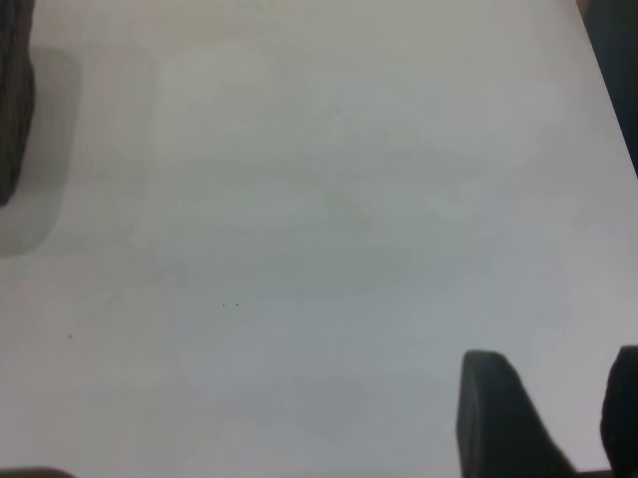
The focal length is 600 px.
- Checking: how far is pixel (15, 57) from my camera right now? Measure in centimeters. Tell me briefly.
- Seen from the camera, pixel (15, 57) lies at a depth of 42.6 cm.
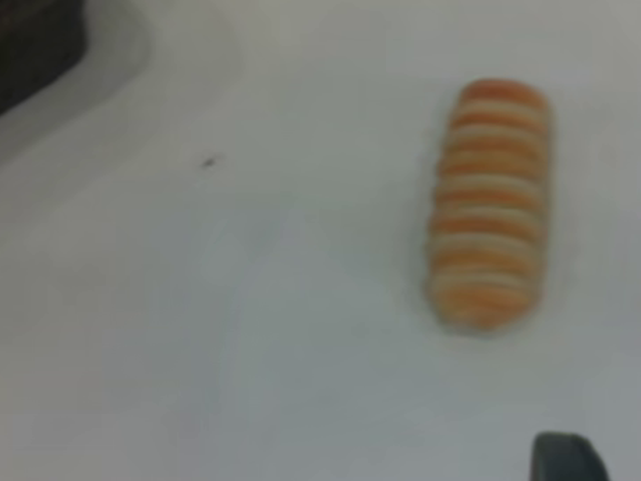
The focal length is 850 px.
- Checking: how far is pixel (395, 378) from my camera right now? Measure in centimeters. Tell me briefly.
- Seen from the camera, pixel (395, 378) lies at a depth of 45.4 cm.
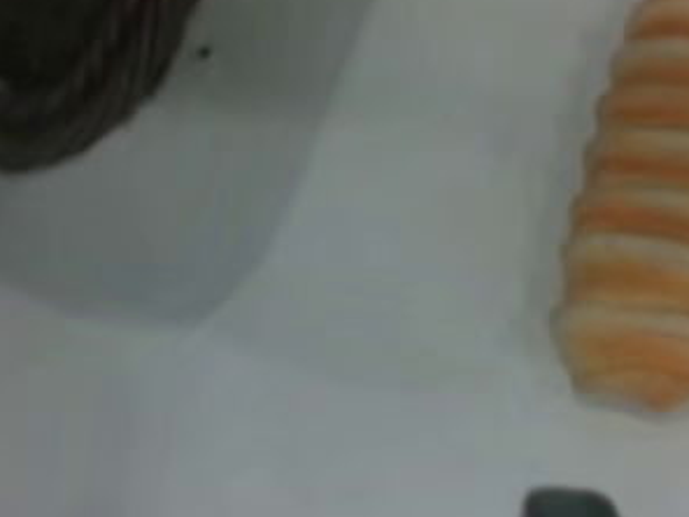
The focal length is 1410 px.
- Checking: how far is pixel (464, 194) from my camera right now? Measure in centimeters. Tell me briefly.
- Seen from the camera, pixel (464, 194) lies at a depth of 47.7 cm.
